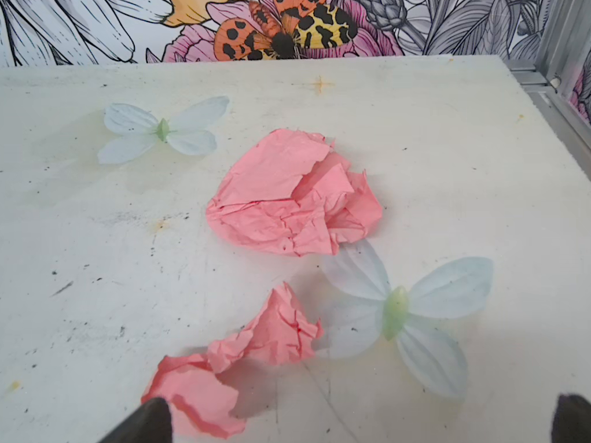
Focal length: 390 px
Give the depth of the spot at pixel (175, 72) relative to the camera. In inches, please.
16.1

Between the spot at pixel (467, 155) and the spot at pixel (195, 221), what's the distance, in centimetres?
20.8

